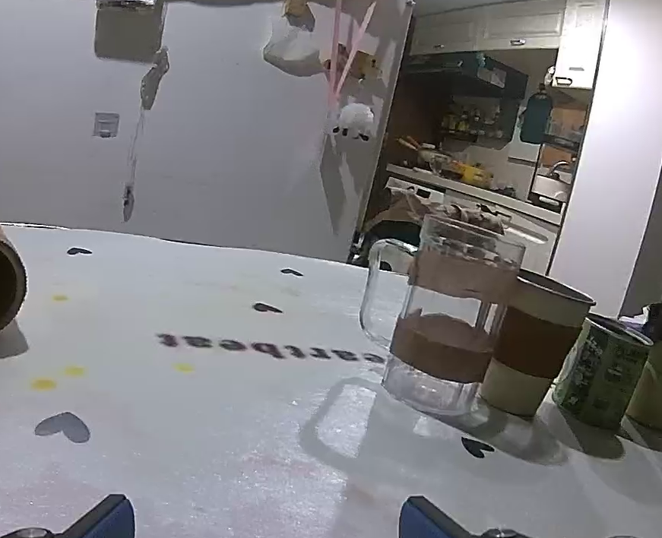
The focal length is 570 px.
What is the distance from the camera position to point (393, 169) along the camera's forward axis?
3517 millimetres

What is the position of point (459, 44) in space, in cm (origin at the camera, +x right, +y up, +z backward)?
(75.4, 131.6, -307.0)

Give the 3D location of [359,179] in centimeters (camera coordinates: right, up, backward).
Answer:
(7.3, 22.8, -144.0)

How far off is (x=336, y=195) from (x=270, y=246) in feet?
0.69

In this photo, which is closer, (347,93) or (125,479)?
(125,479)

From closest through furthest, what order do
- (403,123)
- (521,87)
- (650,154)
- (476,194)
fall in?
(650,154), (476,194), (521,87), (403,123)

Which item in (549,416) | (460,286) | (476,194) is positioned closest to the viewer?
(460,286)

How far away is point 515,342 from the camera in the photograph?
414 millimetres

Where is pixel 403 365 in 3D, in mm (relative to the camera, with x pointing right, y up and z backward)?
(51, -66, -392)

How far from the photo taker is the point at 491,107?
3350 millimetres

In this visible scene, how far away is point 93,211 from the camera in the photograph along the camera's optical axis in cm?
122.4

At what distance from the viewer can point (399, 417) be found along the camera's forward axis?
1.206 ft

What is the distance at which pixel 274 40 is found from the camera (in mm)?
1266

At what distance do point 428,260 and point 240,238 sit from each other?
1030mm

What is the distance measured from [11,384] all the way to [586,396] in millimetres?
437

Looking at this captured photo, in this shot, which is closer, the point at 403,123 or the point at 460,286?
the point at 460,286

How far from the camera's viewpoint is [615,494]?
32.9cm

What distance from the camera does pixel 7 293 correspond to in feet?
1.10

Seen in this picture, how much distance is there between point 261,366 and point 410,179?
3063 mm

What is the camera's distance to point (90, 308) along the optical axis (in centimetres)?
42.3

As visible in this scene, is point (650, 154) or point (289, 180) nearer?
point (289, 180)

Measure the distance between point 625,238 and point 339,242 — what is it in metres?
1.11

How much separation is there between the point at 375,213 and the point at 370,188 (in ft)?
0.22
